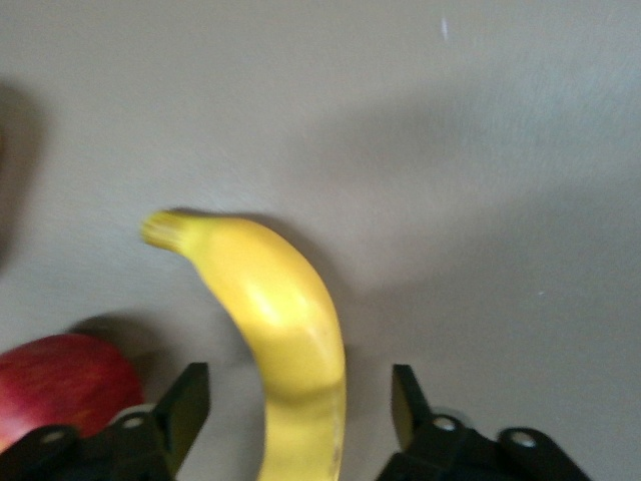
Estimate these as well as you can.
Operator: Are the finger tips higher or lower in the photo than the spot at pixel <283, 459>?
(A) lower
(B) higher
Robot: (B)
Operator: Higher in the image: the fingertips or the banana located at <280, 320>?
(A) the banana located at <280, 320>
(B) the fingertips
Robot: (A)
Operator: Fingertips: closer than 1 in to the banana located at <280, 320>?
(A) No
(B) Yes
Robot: (A)
